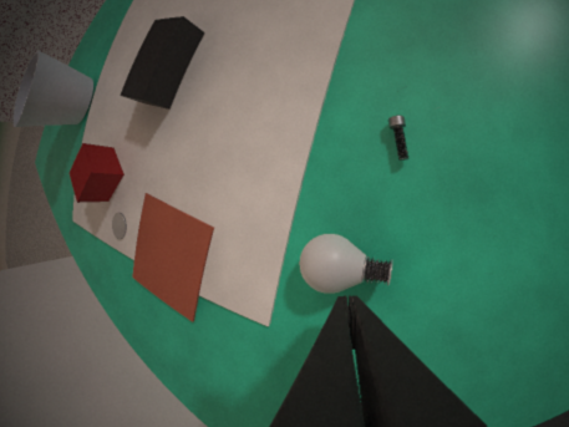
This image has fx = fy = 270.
How far away from the viewer does the tile at (171, 254) sit, in mm? No need to be exact. Write numbers in words.
one hundred ninety-five millimetres

How far away from the viewer does the coin at (118, 225) sit, in mm? No need to be exact. Write numbers in words.
two hundred twenty-two millimetres

How far away from the viewer does the bulb at (339, 265) sit, in mm? No need to be exact. Write numbers in words.
one hundred twenty-three millimetres

How far away from the viewer does the cup at (61, 98) sit, in mm? No need to be exact. Write numbers in words.
two hundred fifteen millimetres

How far away from the viewer does the surface at (351, 15) sit, in mm? No need to be exact. Write numbers in words.
one hundred forty-five millimetres

How far away from the viewer does the block at (95, 173) sit, in mm? No need to be exact. Write numbers in words.
one hundred ninety-one millimetres

What distance separates the box at (162, 61) from the camera, in mm? No need to be exact. Write numbers in words.
one hundred sixty-seven millimetres

